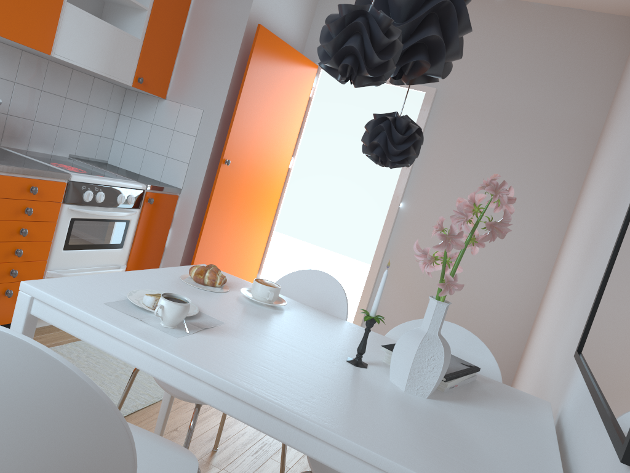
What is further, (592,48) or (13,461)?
(592,48)

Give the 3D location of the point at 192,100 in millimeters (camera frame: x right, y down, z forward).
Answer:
(-717, -873, 3674)

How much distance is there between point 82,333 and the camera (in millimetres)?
1263

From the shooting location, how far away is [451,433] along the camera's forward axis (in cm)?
119

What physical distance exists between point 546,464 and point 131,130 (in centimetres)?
341

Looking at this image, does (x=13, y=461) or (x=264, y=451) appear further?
(x=264, y=451)

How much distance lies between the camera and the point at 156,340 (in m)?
1.21

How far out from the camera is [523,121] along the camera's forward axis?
374 centimetres

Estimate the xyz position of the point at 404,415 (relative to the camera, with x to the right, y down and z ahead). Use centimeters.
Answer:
(23, 41, 121)

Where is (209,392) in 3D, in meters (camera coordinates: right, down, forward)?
(-0.19, 0.34, 1.13)

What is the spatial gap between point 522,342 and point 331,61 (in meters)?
3.23

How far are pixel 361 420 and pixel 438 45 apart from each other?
2.84 feet

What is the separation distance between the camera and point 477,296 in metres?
3.85

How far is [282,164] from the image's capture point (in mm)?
4240

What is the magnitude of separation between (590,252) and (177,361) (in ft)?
5.55

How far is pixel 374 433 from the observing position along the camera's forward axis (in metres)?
1.07

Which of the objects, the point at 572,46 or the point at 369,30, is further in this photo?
the point at 572,46

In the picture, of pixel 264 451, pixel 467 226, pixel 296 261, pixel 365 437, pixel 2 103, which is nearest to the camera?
pixel 365 437

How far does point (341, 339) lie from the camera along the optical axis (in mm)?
1638

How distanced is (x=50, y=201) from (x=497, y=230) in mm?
2235

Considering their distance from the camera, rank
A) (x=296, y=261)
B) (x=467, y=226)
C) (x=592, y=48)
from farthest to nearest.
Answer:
(x=296, y=261) > (x=592, y=48) > (x=467, y=226)

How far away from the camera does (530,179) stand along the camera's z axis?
147 inches

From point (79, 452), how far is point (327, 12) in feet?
13.2
